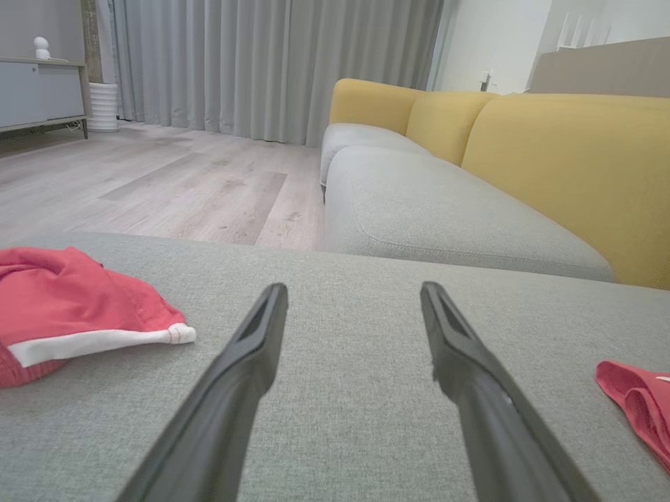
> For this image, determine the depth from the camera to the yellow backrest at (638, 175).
Looking through the camera, the yellow backrest at (638, 175) is about 68.8 cm away.
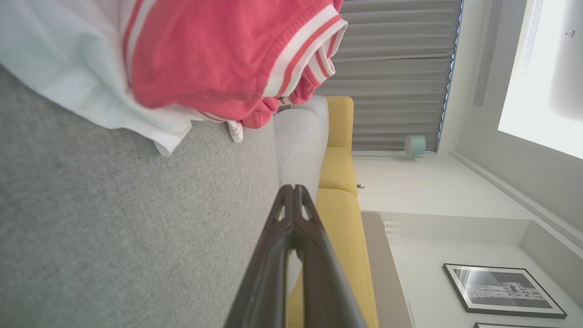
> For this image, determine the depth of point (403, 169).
Looking through the camera, point (403, 169) is about 296.6 cm away.
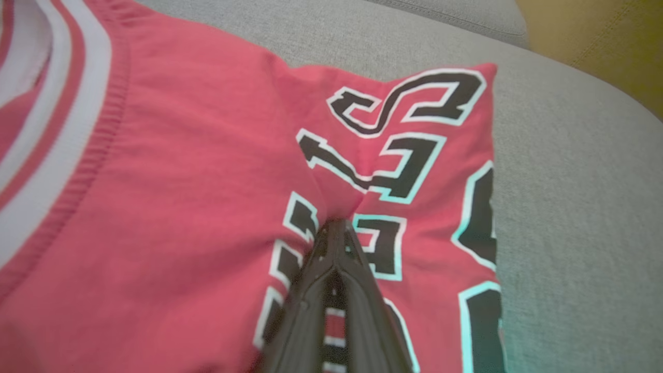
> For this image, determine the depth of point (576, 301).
Looking through the camera, point (576, 301) is about 10.4 cm away.
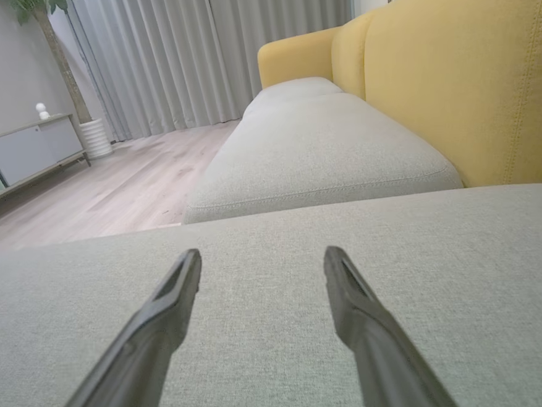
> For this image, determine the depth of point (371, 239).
Looking through the camera, point (371, 239) is about 31.6 cm away.
